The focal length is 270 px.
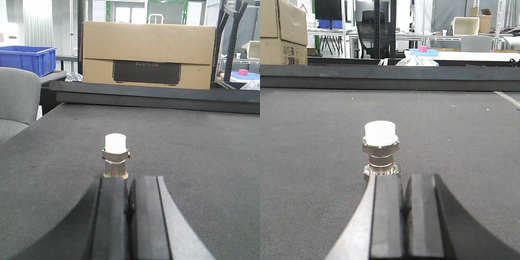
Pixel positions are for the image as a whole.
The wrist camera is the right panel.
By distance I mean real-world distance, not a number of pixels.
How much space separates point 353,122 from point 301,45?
584 millimetres

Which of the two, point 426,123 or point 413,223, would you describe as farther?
point 426,123

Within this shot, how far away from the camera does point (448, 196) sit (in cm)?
9.5

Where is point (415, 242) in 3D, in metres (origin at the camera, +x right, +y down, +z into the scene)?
(0.007, 0.031, 0.076)

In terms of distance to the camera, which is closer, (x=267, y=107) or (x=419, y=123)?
(x=419, y=123)

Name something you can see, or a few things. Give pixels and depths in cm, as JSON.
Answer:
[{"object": "valve", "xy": [380, 152], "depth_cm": 35.1}]

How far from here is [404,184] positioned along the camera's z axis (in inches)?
16.21

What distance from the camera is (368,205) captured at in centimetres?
9.1

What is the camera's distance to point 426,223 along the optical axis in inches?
3.25

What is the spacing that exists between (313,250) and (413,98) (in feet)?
1.884

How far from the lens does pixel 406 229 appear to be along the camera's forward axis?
0.082m

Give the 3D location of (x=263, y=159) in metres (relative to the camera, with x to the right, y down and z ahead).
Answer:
(-0.219, 0.051, 0.481)

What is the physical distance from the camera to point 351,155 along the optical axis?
1.607 feet

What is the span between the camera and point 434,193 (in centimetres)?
9.5

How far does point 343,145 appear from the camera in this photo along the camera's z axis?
52.9 cm

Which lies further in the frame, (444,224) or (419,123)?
(419,123)

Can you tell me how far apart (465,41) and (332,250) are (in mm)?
2721

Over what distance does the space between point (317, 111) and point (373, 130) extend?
401 mm
